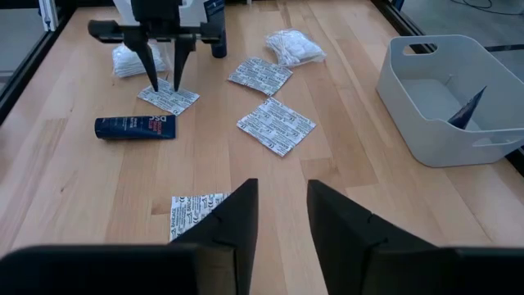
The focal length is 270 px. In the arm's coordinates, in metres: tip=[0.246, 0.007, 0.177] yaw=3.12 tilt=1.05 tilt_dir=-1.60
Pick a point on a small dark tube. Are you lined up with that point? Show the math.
Small dark tube: pixel (141, 127)
Spot straight below the gripper: (270, 291)
Error right in the image ≈ -0.174 m
Error up in the image ≈ 0.199 m
Image right, in the arm's axes = (cos(yaw), sin(yaw)) = (cos(3.12), sin(3.12)) = (-1.000, 0.022)
Image up, in the arm's axes = (-sin(yaw), cos(yaw)) = (-0.022, -1.000)
Move = error right × image right + error up × image up = -0.174 × (-1.000, 0.022) + 0.199 × (-0.022, -1.000) = (0.170, -0.203) m
Goal = tip + move = (0.246, 0.007) + (0.170, -0.203) = (0.416, -0.196) m
Distance to move = √(0.170² + (-0.203)²) = 0.265 m
Lined up (within 0.02 m)? 0.265 ≥ 0.02, so no
